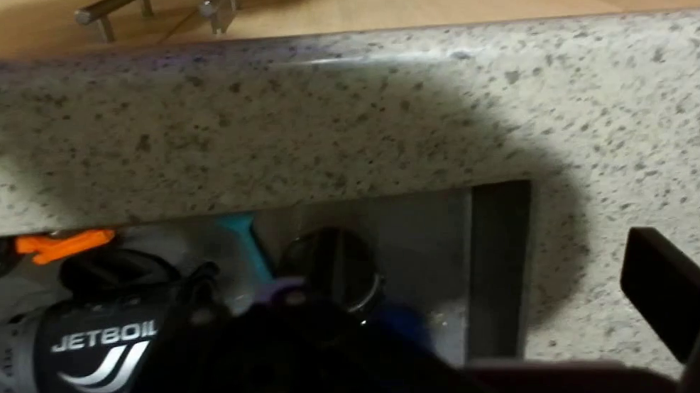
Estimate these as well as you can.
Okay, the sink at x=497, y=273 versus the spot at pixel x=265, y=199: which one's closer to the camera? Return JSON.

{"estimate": "spot at pixel x=265, y=199"}

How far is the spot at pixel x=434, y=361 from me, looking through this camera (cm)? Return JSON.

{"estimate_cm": 8.9}

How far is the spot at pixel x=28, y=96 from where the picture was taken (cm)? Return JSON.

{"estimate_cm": 27.1}

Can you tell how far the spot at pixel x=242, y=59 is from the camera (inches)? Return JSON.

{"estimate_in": 10.7}

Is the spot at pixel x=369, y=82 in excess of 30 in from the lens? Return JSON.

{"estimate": false}

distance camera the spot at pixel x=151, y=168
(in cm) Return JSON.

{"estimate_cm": 29.4}

